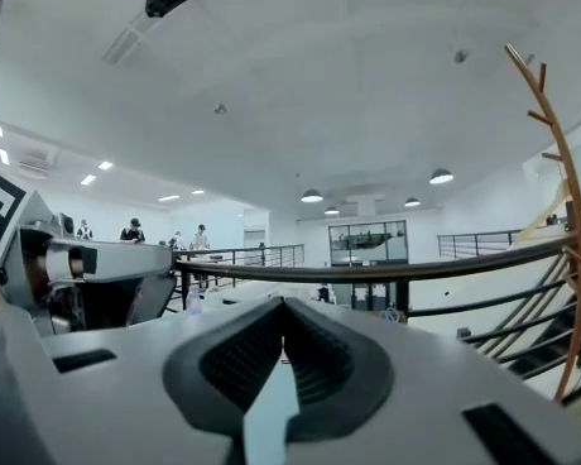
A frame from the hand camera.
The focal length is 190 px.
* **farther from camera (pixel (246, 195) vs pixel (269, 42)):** pixel (246, 195)
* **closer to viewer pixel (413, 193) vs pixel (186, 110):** pixel (186, 110)
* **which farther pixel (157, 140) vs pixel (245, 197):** pixel (245, 197)
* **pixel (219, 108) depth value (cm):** 212
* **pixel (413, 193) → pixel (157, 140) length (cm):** 746
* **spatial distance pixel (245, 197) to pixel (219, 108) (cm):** 276
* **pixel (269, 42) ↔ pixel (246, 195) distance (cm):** 350
